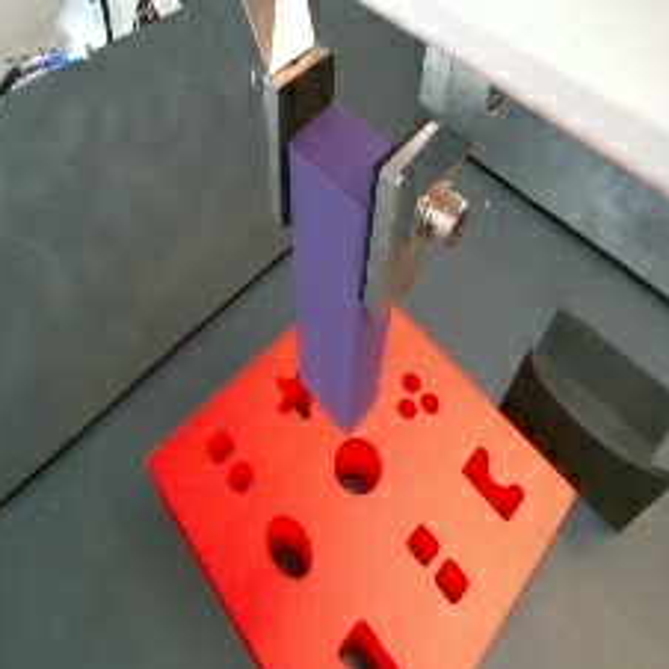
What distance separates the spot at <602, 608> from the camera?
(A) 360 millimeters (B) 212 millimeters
A
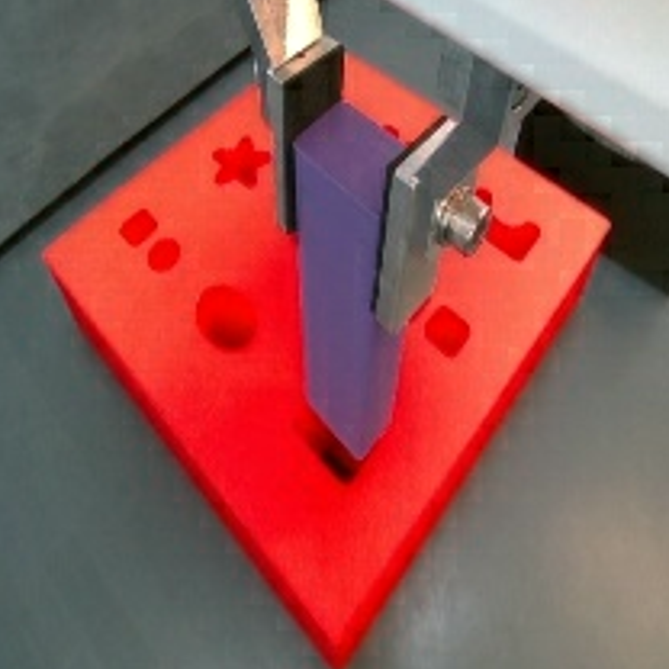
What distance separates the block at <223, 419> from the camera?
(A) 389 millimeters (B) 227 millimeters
B
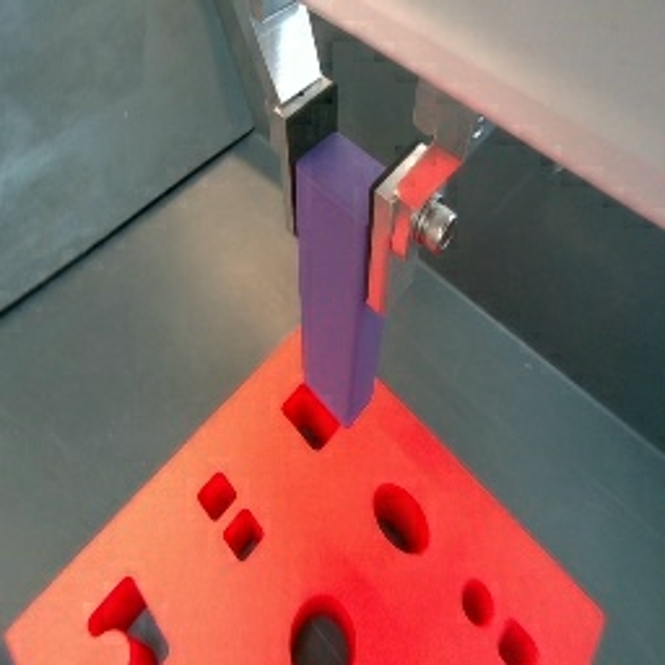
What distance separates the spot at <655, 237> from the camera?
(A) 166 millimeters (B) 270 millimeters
B
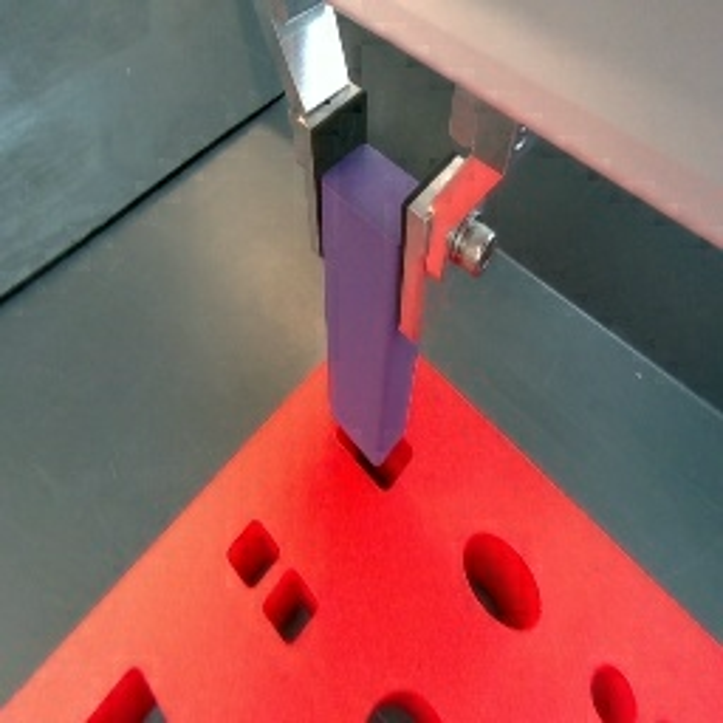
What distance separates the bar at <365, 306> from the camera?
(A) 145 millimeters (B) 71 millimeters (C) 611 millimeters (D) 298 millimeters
A
